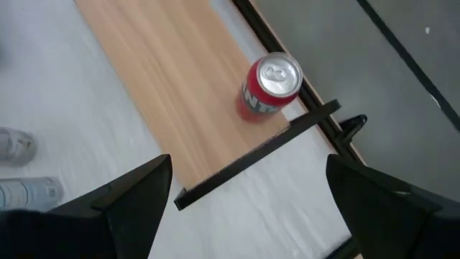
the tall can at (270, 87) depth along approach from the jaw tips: 17 cm
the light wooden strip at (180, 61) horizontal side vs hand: Left
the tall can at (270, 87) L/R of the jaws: Right
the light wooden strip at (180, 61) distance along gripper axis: 31 cm
